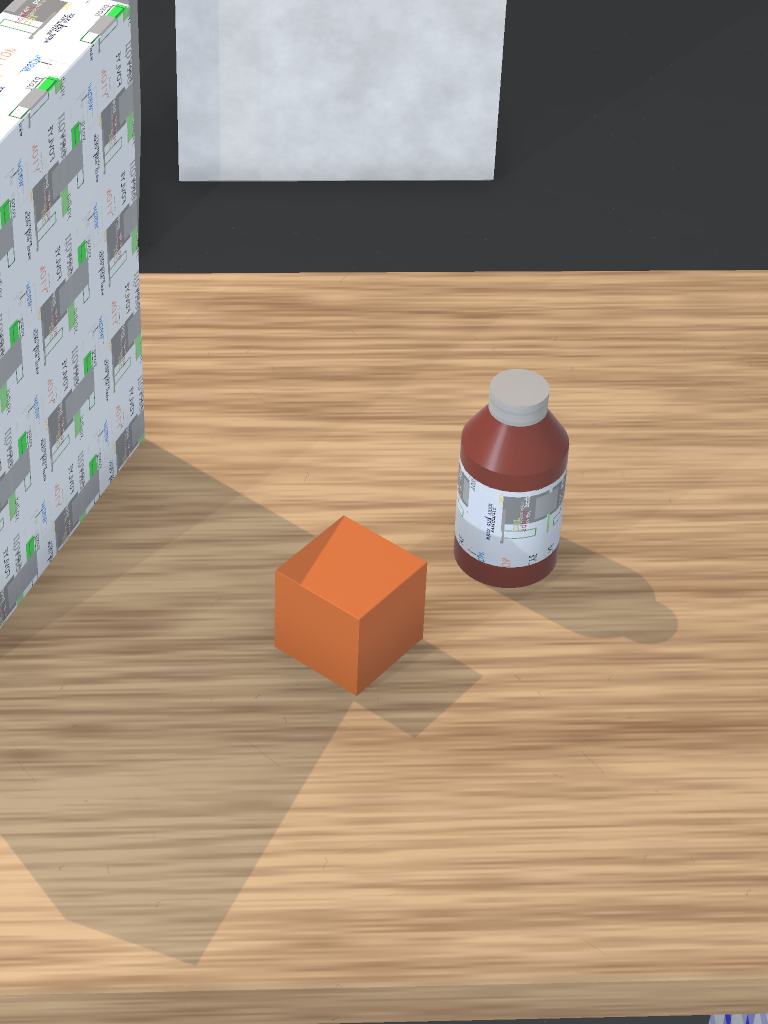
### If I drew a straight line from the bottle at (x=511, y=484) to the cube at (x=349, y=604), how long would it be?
0.11 m.

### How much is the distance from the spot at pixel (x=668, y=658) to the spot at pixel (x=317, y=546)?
0.19 m.

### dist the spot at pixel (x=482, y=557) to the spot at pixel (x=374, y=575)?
0.09 m.

